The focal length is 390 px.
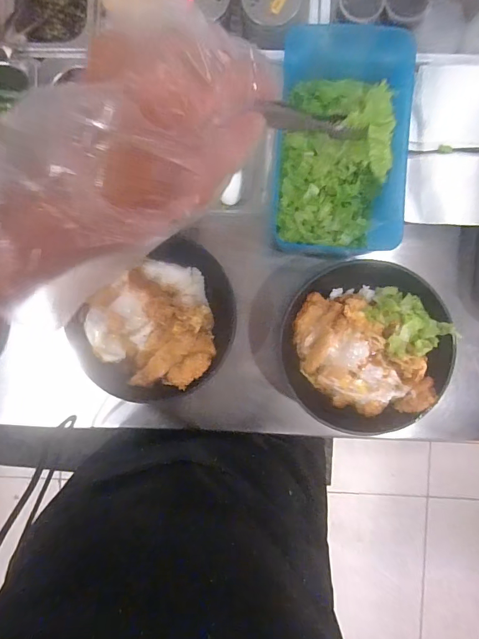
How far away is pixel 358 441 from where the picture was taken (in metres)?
1.268

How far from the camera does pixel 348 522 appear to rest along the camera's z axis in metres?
1.270

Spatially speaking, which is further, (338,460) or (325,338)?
(338,460)

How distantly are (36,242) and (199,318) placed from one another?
0.286 metres

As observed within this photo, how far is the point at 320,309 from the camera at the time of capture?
1.414 feet

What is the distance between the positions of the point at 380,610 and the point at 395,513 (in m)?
0.313

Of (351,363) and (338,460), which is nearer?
(351,363)

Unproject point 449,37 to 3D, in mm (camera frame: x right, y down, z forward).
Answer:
(235, -315, 442)

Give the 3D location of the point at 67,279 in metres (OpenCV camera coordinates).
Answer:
(-0.078, -0.018, 0.178)

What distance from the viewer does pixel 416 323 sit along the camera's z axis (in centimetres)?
42.0

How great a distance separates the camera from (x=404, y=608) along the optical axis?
128.0 centimetres

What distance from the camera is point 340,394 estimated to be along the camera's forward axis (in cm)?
42.5

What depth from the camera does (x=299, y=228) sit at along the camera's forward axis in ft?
1.386

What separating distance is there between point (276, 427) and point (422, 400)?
0.559 feet

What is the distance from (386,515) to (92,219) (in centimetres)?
140.7

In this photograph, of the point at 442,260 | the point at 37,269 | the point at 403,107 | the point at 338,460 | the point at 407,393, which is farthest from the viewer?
the point at 338,460

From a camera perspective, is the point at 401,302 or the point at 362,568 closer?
the point at 401,302

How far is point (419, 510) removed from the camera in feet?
4.149

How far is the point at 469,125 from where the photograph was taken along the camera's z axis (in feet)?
1.334

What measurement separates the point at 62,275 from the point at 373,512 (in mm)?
1375

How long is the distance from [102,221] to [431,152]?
0.396 metres

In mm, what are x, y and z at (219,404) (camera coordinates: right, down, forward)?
(-25, 106, 495)

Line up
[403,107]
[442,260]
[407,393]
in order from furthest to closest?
[442,260] → [407,393] → [403,107]
